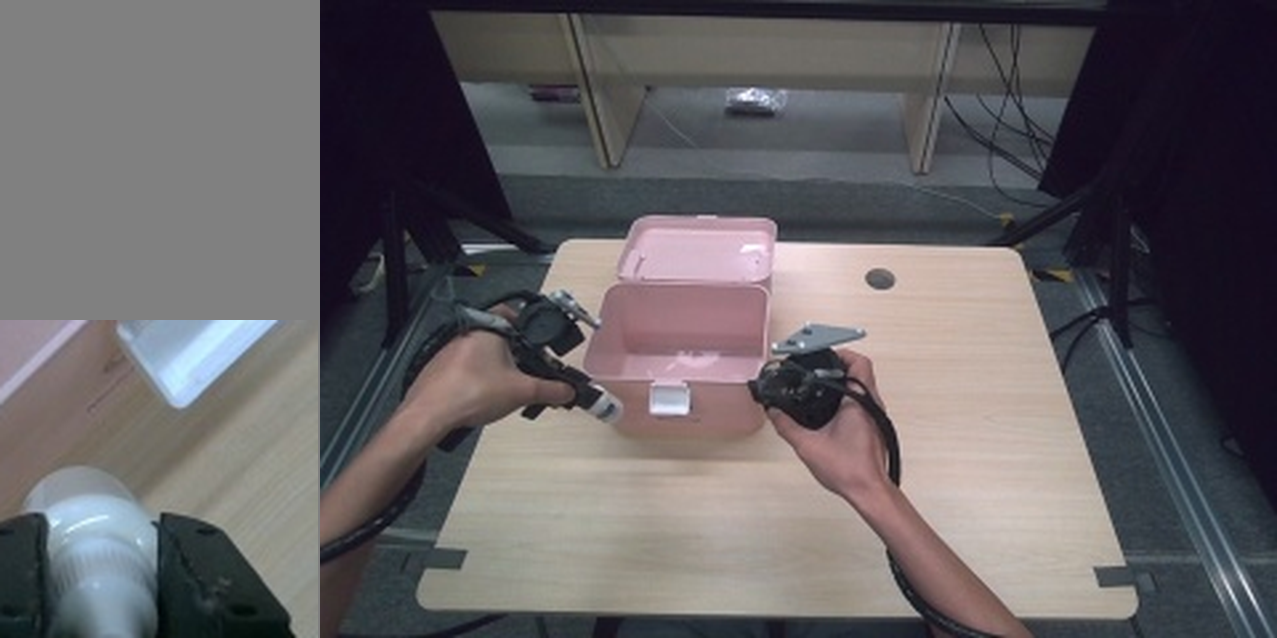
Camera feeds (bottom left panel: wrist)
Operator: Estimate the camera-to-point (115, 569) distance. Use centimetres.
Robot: 9.4cm
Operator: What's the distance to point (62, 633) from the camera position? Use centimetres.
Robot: 9.1cm
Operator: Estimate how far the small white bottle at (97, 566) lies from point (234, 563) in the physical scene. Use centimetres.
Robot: 2.0cm
